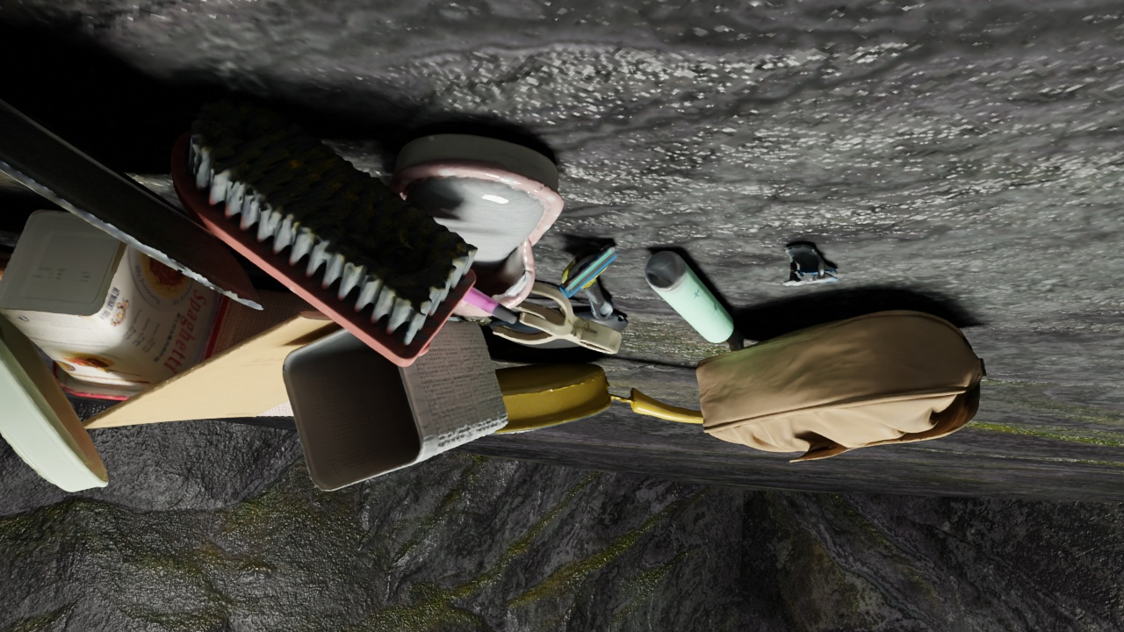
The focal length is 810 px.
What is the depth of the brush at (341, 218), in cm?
37.2
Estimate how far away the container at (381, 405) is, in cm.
52.8
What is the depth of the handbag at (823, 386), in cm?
61.3
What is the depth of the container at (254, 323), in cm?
70.0
